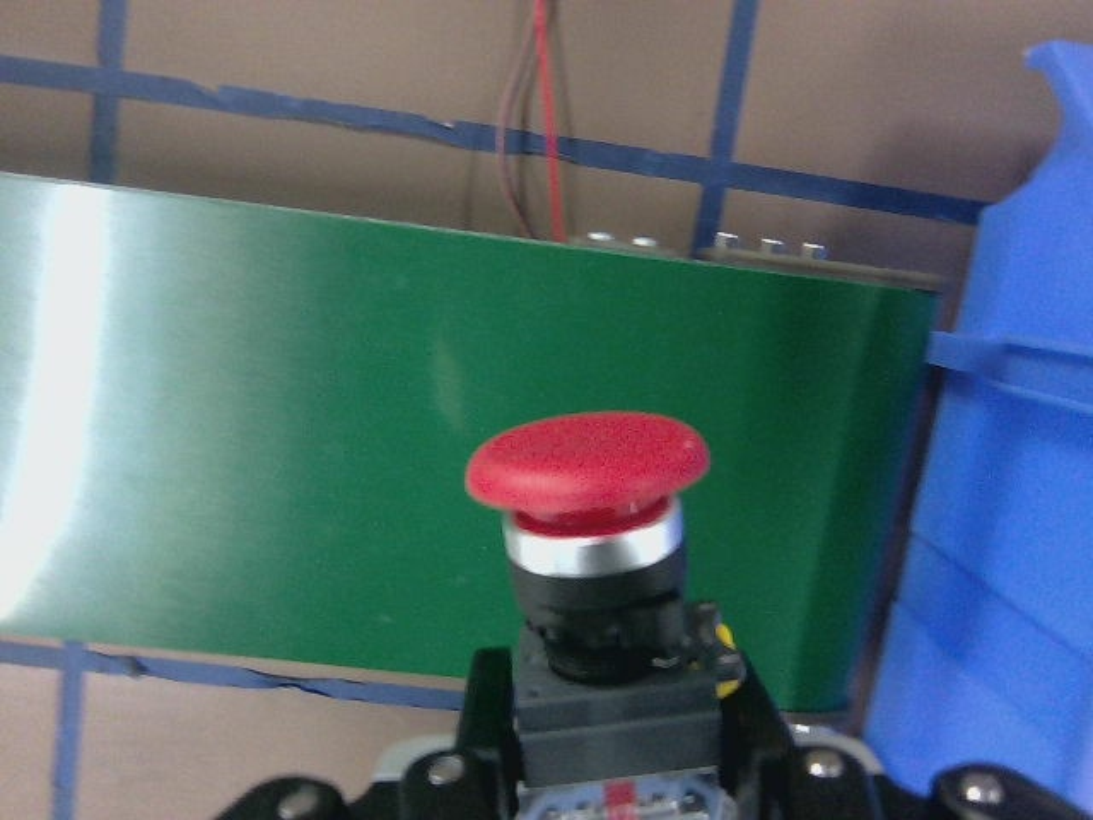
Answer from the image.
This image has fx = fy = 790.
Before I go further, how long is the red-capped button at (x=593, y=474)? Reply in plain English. I'd put the red-capped button at (x=593, y=474) at 41 millimetres.
